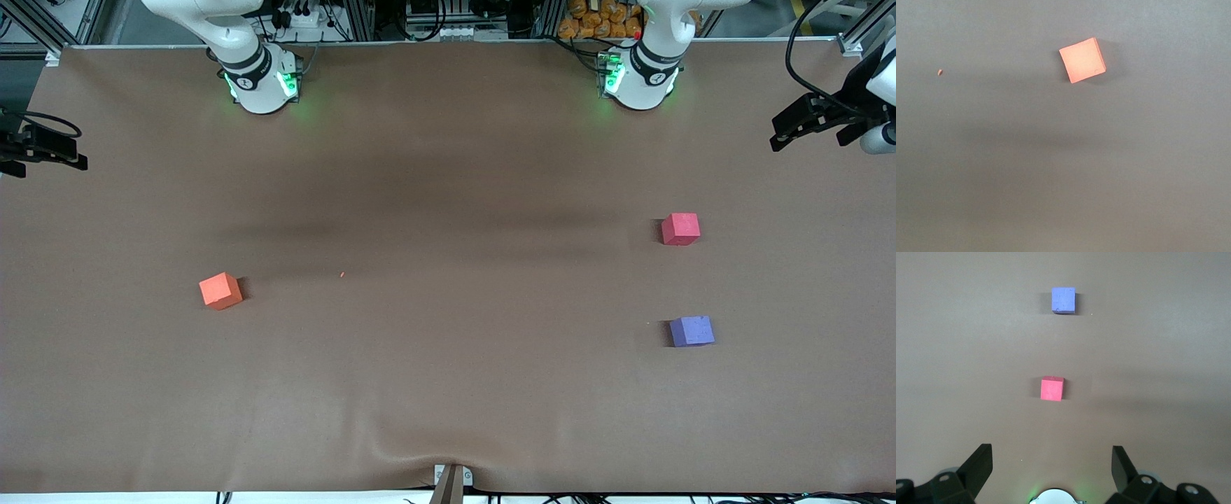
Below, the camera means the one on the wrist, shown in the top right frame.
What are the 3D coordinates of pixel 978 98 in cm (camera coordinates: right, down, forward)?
(-16.8, -5.4, 63.3)

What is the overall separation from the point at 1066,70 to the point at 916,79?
12.43 inches

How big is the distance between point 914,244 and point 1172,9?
77.6 cm

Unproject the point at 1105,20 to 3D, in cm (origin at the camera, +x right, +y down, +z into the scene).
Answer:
(7.6, -18.9, 55.5)

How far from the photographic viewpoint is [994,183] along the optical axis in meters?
0.680

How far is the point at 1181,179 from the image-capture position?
609 millimetres

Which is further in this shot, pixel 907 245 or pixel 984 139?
pixel 907 245

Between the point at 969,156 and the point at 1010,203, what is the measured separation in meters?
0.135

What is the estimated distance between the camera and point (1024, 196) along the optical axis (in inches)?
26.70

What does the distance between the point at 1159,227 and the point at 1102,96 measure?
31.7cm

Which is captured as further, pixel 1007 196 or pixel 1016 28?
pixel 1007 196

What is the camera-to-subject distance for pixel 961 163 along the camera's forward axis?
67.9 centimetres

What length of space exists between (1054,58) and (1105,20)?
11.7 cm

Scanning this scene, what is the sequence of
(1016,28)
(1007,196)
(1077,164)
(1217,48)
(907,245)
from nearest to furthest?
(1217,48)
(1016,28)
(1077,164)
(1007,196)
(907,245)

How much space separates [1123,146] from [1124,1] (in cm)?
27.0

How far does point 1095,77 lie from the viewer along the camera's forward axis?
0.585m

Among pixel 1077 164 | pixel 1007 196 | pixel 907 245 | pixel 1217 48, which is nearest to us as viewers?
pixel 1217 48

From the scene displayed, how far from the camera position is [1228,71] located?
0.540 metres

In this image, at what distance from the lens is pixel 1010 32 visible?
588 millimetres

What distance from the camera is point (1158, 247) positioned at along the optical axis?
0.661 metres

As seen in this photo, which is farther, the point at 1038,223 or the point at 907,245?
the point at 907,245

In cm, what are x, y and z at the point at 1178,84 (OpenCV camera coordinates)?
(21.7, -7.8, 56.2)

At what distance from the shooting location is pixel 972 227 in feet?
2.367
